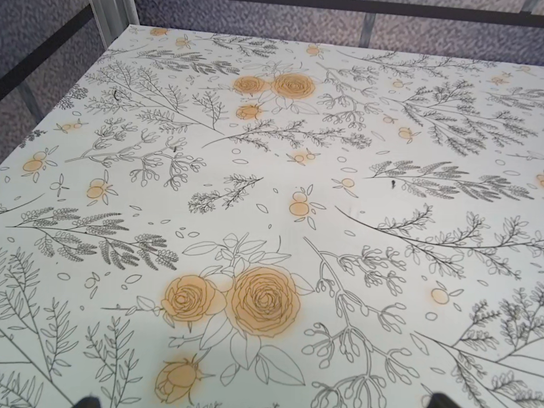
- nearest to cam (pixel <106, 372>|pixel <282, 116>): pixel <106, 372>
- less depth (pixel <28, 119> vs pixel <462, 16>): pixel <28, 119>
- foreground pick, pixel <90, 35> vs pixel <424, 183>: pixel <424, 183>
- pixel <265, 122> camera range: 0.27 m
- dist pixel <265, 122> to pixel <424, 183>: 0.13 m
